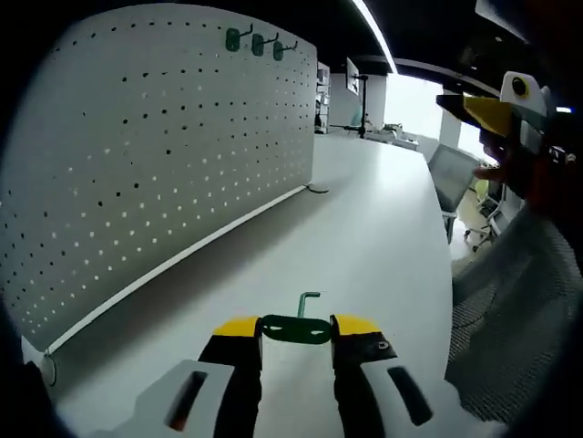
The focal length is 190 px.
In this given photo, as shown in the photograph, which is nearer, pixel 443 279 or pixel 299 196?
pixel 443 279

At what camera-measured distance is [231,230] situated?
32.0cm

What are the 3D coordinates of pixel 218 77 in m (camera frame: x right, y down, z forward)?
(-0.103, -0.202, 0.189)

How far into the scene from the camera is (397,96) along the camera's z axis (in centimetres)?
383.0

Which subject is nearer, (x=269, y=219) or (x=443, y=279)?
(x=443, y=279)

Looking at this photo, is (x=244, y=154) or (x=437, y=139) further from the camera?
(x=437, y=139)

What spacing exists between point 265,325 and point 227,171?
0.238 metres

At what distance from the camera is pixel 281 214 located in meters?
0.369

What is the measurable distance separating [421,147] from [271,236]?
18.275 feet

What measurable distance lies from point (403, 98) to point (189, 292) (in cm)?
592.6

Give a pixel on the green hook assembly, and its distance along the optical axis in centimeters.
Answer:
(299, 324), 10.3 centimeters

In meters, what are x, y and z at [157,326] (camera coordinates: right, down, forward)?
(-0.154, 0.113, 0.155)

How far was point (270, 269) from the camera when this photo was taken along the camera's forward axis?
0.248 metres

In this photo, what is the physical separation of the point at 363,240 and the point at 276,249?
5.63 inches

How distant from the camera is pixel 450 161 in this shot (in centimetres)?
87.8

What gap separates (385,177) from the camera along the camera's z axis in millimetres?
609

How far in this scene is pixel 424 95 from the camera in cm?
340.3

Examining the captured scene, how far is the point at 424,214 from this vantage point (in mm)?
389
